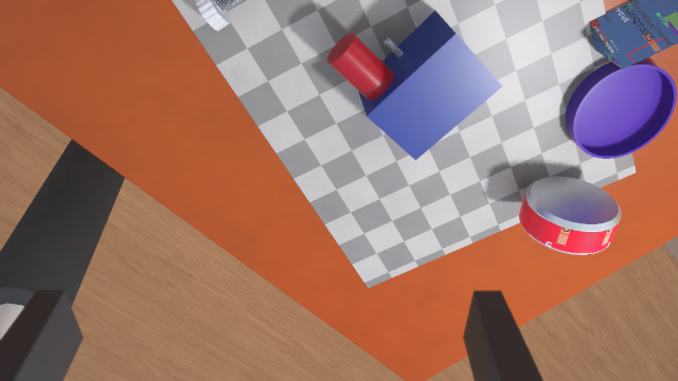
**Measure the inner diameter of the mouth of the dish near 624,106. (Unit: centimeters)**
8.8

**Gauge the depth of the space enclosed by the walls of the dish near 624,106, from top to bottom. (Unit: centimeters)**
1.4

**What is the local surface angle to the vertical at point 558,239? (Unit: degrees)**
54

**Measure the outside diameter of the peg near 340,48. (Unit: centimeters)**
2.9

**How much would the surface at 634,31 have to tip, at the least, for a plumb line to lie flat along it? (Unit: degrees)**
32

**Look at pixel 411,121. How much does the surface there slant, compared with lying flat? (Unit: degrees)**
0

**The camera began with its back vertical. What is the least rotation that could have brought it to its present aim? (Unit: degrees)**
55

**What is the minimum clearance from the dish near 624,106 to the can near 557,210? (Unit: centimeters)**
2.7

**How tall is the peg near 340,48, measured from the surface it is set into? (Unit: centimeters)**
4.4

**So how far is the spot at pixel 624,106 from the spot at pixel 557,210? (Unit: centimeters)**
11.6

